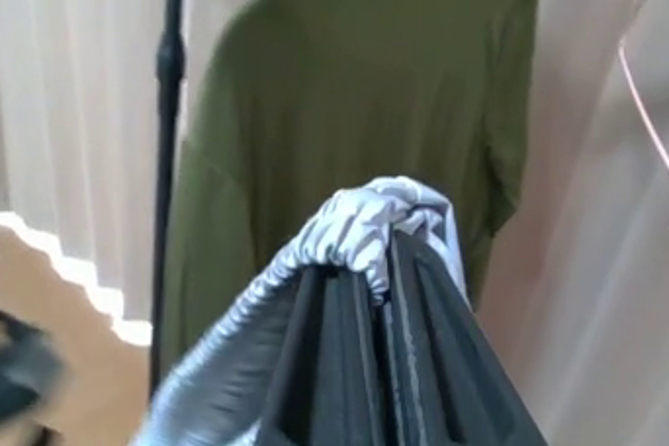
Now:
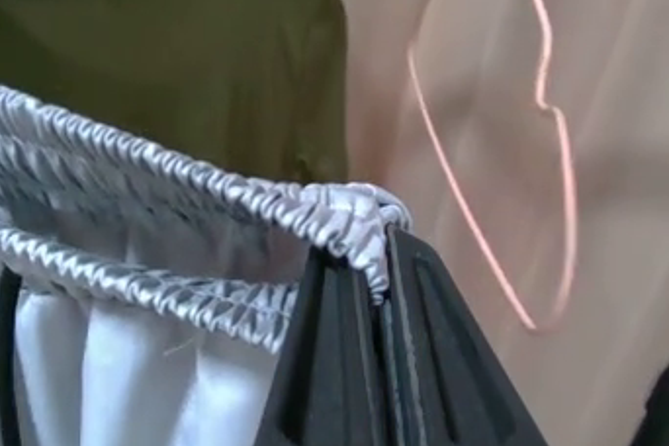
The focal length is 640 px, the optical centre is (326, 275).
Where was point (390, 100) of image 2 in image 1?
[593, 94]
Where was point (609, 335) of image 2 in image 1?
out of view
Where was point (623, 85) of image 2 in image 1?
out of view
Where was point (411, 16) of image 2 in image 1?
[627, 9]
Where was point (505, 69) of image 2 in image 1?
out of view
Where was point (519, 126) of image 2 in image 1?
out of view
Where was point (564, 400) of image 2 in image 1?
out of view
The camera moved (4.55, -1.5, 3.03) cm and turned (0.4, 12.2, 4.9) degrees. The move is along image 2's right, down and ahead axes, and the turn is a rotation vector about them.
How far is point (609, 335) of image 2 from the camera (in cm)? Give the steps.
Match in image 1: out of view, so can't triangulate
Depth ≈ 66.2 cm
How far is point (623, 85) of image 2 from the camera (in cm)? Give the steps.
Match in image 1: out of view, so can't triangulate
Depth ≈ 55.5 cm
